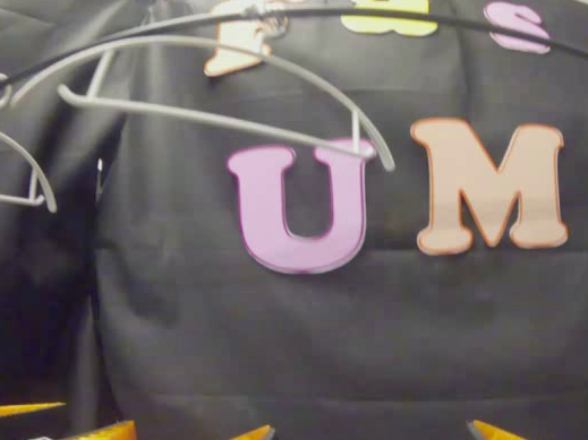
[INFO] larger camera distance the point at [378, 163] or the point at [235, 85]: the point at [235, 85]
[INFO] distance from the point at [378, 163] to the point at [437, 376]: 49.7 cm
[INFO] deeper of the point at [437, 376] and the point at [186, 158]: the point at [186, 158]
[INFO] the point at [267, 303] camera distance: 69.7 cm
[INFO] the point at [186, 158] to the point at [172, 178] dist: 5.3 cm
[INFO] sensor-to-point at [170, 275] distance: 71.0 cm
